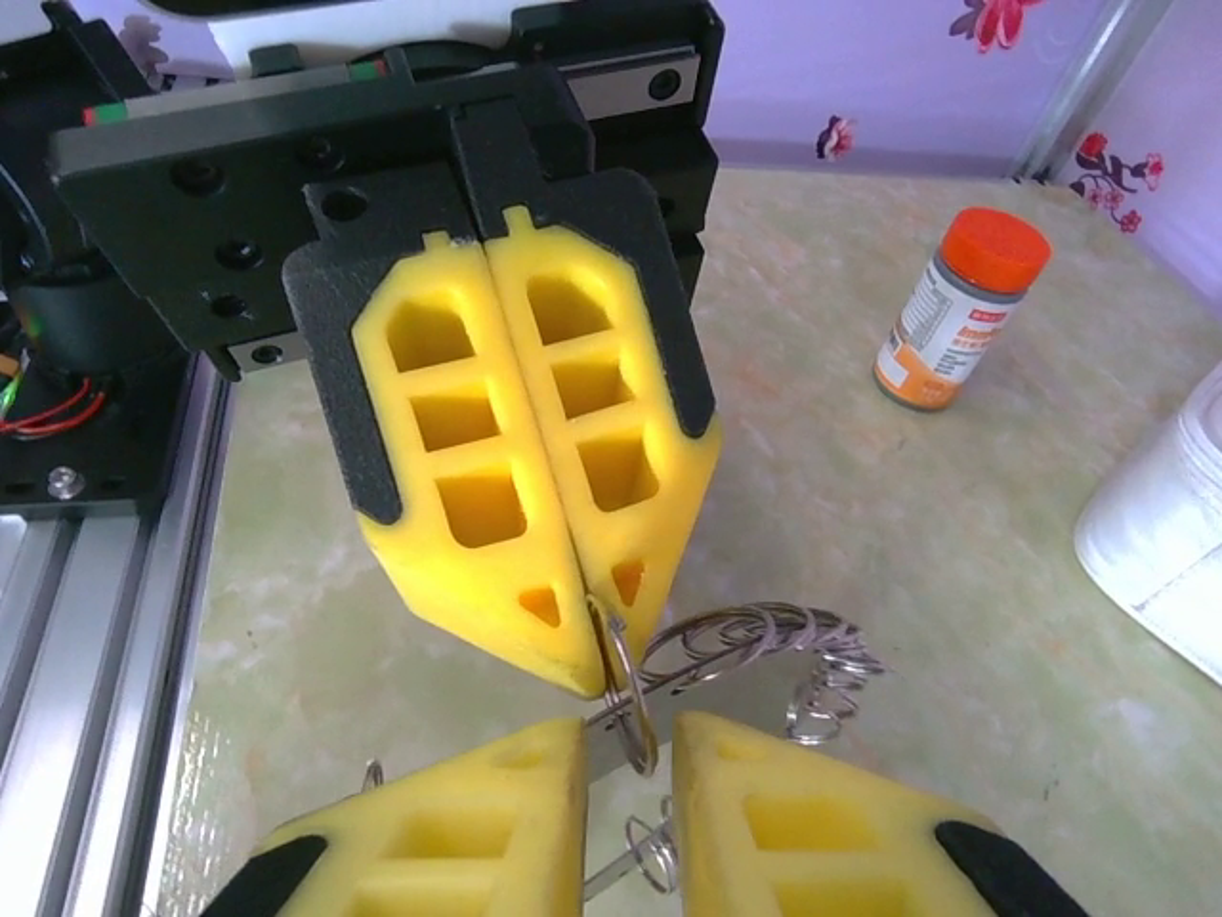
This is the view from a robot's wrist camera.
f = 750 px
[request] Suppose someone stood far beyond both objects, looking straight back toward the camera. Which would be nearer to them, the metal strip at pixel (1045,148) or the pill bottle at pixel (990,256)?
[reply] the metal strip
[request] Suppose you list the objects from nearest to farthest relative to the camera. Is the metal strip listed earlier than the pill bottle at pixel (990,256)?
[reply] no
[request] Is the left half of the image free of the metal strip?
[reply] yes
